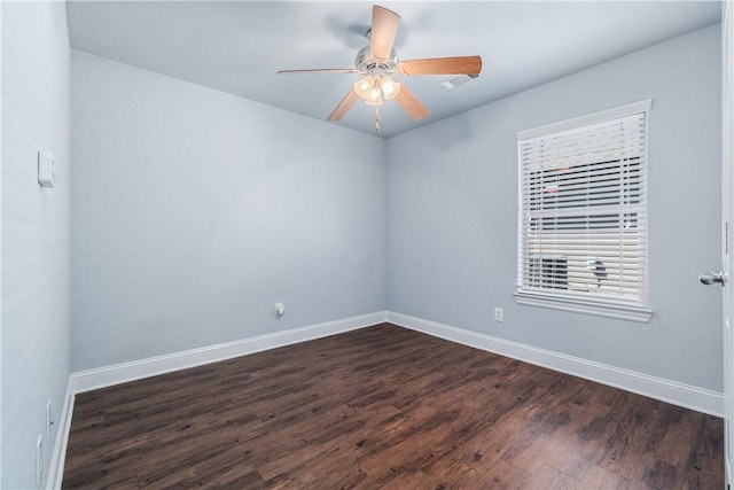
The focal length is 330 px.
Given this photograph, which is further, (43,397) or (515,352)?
(515,352)

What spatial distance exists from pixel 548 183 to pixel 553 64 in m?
0.97

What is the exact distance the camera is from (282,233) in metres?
3.62

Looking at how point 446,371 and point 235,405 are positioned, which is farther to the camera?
point 446,371

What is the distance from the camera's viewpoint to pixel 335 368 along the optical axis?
297 centimetres

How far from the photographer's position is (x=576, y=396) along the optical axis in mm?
2438

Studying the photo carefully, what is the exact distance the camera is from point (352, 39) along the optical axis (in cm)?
233

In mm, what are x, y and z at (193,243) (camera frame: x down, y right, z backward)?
(-11, -1596, -3029)

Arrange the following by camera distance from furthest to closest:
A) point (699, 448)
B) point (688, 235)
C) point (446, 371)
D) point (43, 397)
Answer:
point (446, 371)
point (688, 235)
point (699, 448)
point (43, 397)

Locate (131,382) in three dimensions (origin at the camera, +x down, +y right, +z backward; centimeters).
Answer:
(111, -190, -266)

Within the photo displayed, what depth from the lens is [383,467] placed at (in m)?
1.68

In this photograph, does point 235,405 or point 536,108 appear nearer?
point 235,405

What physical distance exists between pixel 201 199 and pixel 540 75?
127 inches

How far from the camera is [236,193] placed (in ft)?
10.8

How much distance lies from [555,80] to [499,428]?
2.87 m

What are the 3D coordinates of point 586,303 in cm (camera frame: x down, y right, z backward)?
(49, 183, -275)

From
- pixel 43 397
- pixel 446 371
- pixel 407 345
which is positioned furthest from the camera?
pixel 407 345

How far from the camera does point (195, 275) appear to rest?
3035 millimetres

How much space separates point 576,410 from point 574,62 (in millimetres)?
2623

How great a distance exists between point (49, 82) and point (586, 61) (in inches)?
136

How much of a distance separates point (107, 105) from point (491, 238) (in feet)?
11.8

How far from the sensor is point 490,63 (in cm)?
266

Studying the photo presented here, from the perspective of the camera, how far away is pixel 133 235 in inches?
107
